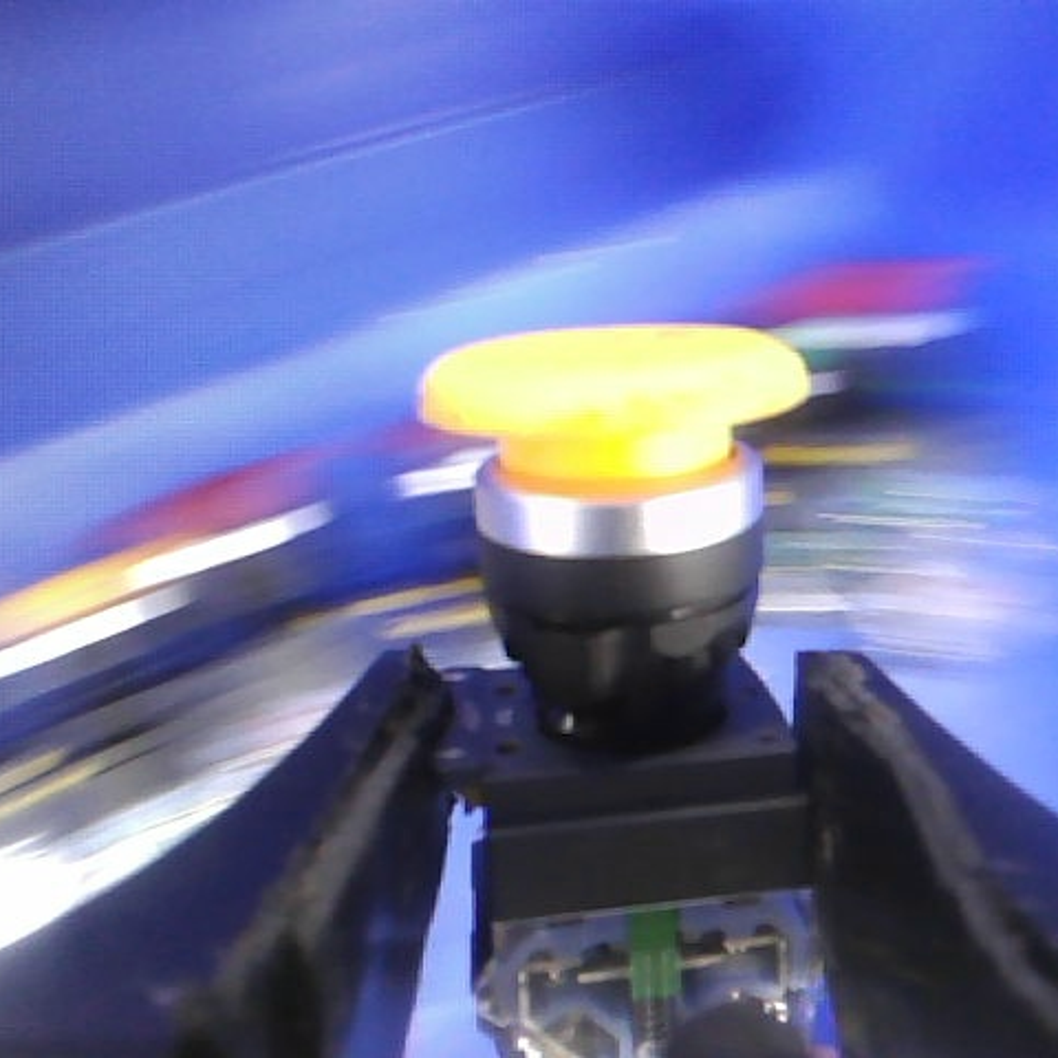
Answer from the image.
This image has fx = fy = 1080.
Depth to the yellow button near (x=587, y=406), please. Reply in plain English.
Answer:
The camera's distance to the yellow button near (x=587, y=406) comes out to 0.089 m.
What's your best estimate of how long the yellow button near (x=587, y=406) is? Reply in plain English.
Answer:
Measured along its longest side, the yellow button near (x=587, y=406) is about 0.034 m.
